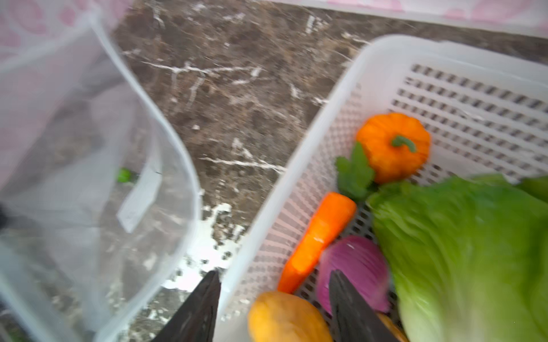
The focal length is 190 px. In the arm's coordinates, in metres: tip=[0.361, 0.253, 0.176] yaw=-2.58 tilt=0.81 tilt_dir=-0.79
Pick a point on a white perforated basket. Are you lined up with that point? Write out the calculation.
White perforated basket: at (474, 94)
Spot straight below the gripper: (297, 255)
Error right in the image ≈ 0.174 m
Error up in the image ≈ 0.134 m
Image right, in the arm's axes = (cos(yaw), sin(yaw)) = (cos(-2.58), sin(-2.58)) = (-0.846, -0.533)
Image up, in the arm's axes = (-sin(yaw), cos(yaw)) = (0.533, -0.846)
Move = error right × image right + error up × image up = 0.174 × (-0.846, -0.533) + 0.134 × (0.533, -0.846) = (-0.076, -0.206) m
Target = tip + move = (0.361, 0.253) + (-0.076, -0.206) = (0.285, 0.047) m
Length of the move = √((-0.076)² + (-0.206)²) = 0.220 m
Lined up (within 0.02 m)? 0.220 ≥ 0.02, so no
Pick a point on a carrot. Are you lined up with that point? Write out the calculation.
Carrot: at (334, 215)
Spot straight below the gripper: (297, 255)
Error right in the image ≈ 0.046 m
Error up in the image ≈ 0.041 m
Image right, in the arm's axes = (cos(yaw), sin(yaw)) = (cos(-2.58), sin(-2.58)) = (-0.846, -0.533)
Image up, in the arm's axes = (-sin(yaw), cos(yaw)) = (0.533, -0.846)
Move = error right × image right + error up × image up = 0.046 × (-0.846, -0.533) + 0.041 × (0.533, -0.846) = (-0.017, -0.059) m
Target = tip + move = (0.361, 0.253) + (-0.017, -0.059) = (0.344, 0.194) m
Length of the move = √((-0.017)² + (-0.059)²) = 0.061 m
Lined up (within 0.02 m)? 0.061 ≥ 0.02, so no
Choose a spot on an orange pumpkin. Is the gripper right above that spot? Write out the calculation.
Orange pumpkin: at (392, 136)
Spot straight below the gripper: (297, 255)
Error right in the image ≈ 0.112 m
Error up in the image ≈ 0.115 m
Image right, in the arm's axes = (cos(yaw), sin(yaw)) = (cos(-2.58), sin(-2.58)) = (-0.846, -0.533)
Image up, in the arm's axes = (-sin(yaw), cos(yaw)) = (0.533, -0.846)
Move = error right × image right + error up × image up = 0.112 × (-0.846, -0.533) + 0.115 × (0.533, -0.846) = (-0.033, -0.157) m
Target = tip + move = (0.361, 0.253) + (-0.033, -0.157) = (0.328, 0.096) m
Length of the move = √((-0.033)² + (-0.157)²) = 0.160 m
Lined up (within 0.02 m)? 0.160 ≥ 0.02, so no
